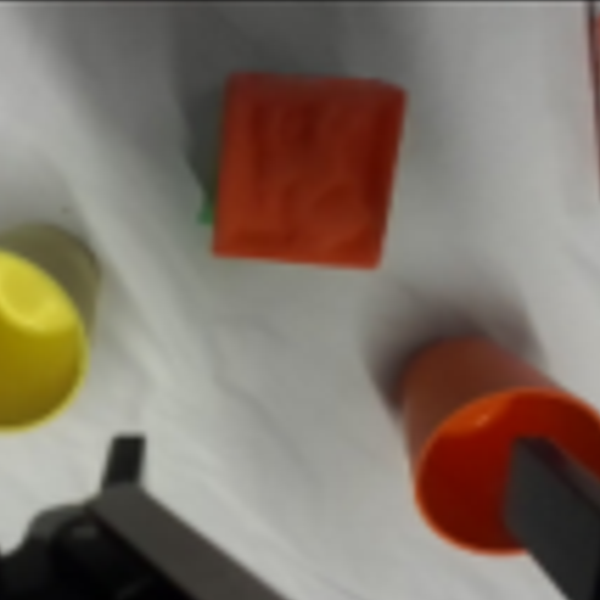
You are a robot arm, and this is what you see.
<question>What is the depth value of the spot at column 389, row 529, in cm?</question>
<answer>39.1</answer>
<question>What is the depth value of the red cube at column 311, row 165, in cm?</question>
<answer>22.2</answer>
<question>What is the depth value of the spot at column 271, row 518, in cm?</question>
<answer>38.3</answer>
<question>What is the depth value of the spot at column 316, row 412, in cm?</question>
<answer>36.4</answer>
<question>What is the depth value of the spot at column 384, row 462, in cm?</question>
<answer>37.6</answer>
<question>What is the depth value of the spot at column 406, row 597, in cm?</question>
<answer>40.7</answer>
